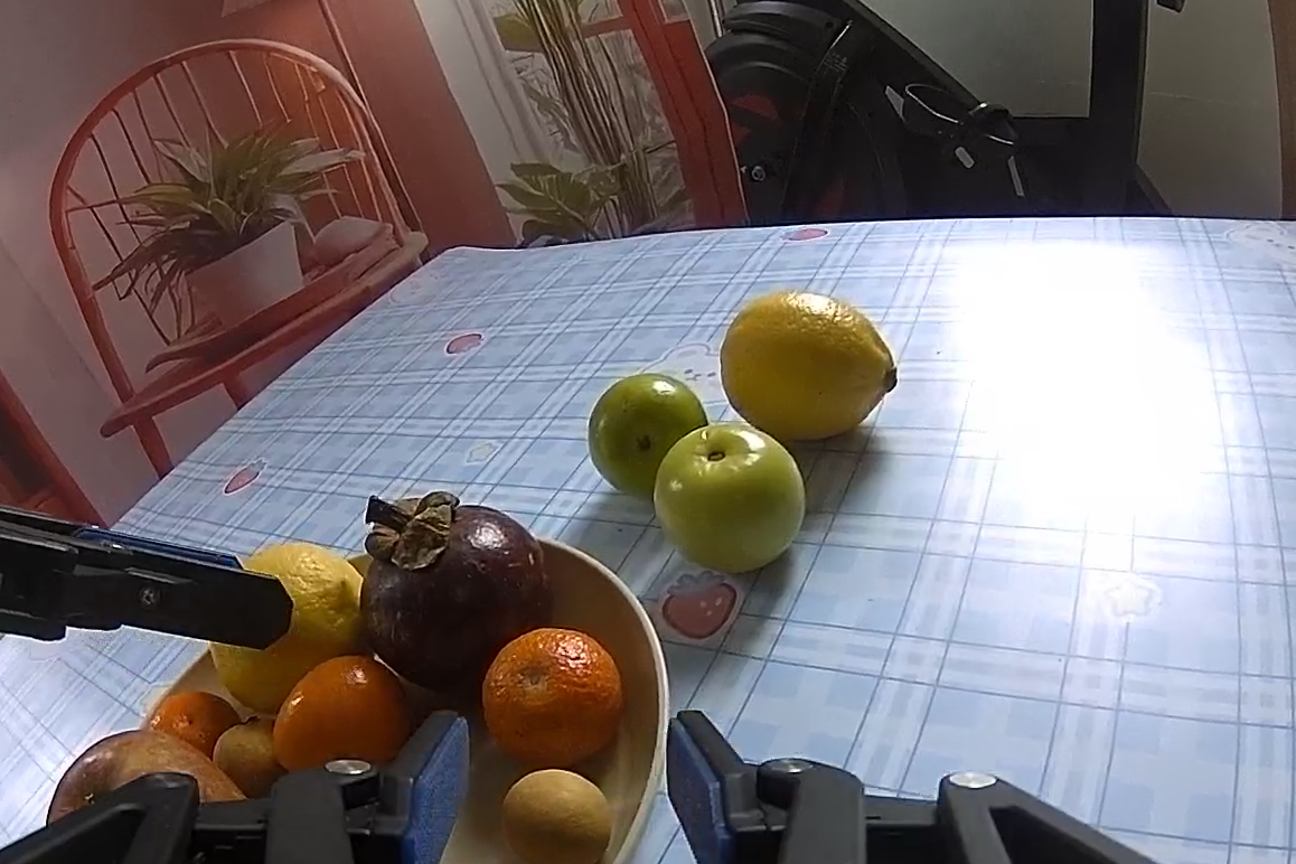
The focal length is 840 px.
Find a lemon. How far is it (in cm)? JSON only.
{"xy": [315, 592], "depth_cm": 25.6}
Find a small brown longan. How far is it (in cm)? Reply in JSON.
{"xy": [555, 822], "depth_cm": 15.7}
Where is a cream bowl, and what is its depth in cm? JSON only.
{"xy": [656, 682], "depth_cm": 20.8}
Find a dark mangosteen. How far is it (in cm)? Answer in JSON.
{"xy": [454, 598], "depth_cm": 23.4}
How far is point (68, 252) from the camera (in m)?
0.808
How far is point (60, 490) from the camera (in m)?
0.895
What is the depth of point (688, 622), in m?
0.261
